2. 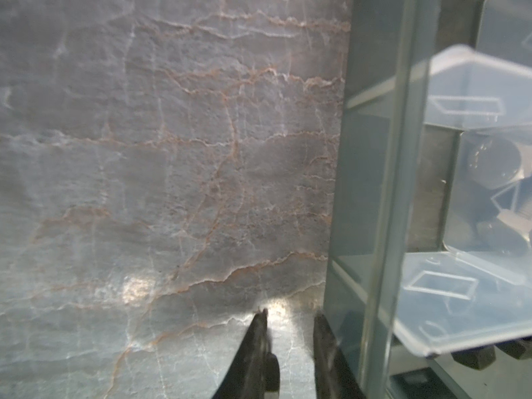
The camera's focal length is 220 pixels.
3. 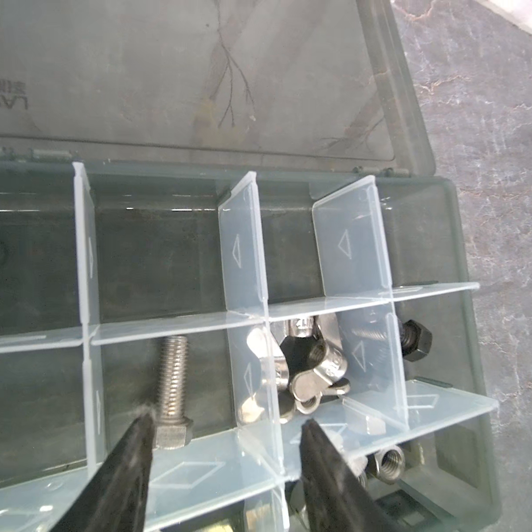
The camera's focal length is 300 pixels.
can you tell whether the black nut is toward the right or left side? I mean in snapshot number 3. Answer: Right.
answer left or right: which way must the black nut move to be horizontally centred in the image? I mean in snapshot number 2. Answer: Left.
